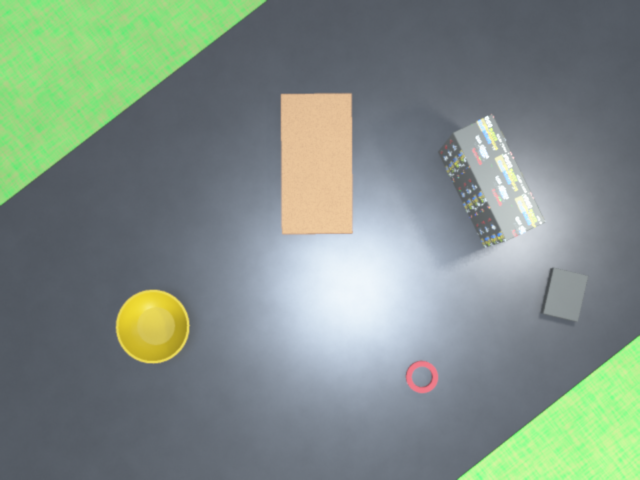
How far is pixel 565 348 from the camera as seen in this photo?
178.3 cm

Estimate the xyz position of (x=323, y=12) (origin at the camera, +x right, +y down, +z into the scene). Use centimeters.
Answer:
(0.5, -35.3, 181.0)

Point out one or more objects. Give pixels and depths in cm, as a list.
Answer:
- box (490, 182): 158.5 cm

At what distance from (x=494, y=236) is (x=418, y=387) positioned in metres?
0.27

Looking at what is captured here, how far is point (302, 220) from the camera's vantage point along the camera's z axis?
1.76 metres

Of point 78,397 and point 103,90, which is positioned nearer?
point 78,397

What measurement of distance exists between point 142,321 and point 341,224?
33.8 centimetres

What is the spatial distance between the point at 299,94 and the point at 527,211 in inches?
16.09

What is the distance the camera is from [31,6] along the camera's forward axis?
104.76 inches

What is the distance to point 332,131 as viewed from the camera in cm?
177.0

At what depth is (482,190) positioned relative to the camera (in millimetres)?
1584

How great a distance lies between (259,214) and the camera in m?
1.79

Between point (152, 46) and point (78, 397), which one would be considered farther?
point (152, 46)

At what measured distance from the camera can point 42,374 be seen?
1782 millimetres

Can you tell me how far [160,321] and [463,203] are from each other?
0.50 meters

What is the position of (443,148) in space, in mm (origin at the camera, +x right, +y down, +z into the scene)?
(183, -136, 1729)

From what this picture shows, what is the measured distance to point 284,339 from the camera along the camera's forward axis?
5.855ft
